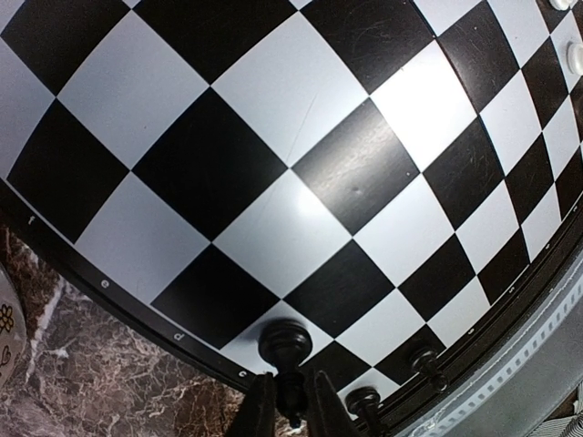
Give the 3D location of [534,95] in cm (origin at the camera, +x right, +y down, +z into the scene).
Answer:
(10.4, -5.2, 9.3)

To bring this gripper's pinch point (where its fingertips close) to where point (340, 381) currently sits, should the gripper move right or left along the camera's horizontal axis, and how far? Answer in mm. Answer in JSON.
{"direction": "right", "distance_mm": 23}

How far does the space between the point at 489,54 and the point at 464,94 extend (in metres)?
0.021

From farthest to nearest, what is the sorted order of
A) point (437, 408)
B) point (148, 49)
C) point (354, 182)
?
point (437, 408) > point (354, 182) > point (148, 49)

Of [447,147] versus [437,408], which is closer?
[447,147]

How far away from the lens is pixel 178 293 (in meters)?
0.095

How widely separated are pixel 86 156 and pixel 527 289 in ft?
0.813

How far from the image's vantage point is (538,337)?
0.192 meters

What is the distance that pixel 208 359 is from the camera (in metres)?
0.108

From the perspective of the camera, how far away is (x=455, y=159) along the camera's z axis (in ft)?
0.317

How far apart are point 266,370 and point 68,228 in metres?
0.089

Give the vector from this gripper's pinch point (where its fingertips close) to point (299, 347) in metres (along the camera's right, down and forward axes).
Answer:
(0.003, -0.010, 0.010)

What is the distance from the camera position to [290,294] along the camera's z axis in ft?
0.337

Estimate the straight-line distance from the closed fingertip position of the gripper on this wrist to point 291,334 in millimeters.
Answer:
18

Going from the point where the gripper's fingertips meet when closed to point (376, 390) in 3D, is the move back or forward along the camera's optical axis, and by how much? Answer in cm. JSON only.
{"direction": "forward", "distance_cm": 4.5}

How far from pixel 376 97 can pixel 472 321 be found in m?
0.122

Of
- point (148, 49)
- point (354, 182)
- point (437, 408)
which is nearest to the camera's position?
point (148, 49)

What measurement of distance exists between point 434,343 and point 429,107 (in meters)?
0.110

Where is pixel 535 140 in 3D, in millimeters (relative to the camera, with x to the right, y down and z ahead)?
(108, -34, 101)

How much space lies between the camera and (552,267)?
0.539 feet

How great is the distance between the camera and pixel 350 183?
0.302ft

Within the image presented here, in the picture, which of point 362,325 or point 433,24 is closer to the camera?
point 433,24

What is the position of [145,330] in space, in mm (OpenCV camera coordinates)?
(-48, 39, 98)

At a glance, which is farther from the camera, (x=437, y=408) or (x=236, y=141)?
(x=437, y=408)

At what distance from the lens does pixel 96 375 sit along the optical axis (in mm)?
122

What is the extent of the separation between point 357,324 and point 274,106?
85 mm

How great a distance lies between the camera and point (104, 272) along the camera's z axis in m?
0.087
